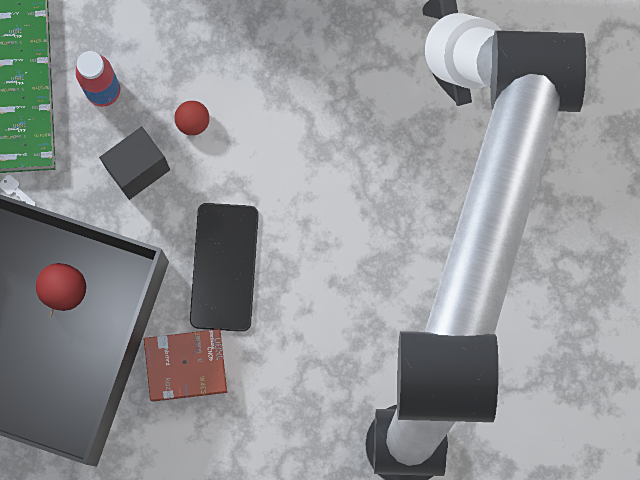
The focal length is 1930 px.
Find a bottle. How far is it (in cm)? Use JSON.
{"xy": [97, 79], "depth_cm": 224.3}
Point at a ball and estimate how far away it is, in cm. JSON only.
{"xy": [192, 118], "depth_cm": 231.2}
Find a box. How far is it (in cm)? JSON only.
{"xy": [185, 365], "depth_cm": 228.4}
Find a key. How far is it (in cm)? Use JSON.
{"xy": [14, 188], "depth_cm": 233.9}
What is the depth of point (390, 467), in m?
2.177
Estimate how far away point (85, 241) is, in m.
2.331
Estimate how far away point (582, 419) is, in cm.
230.7
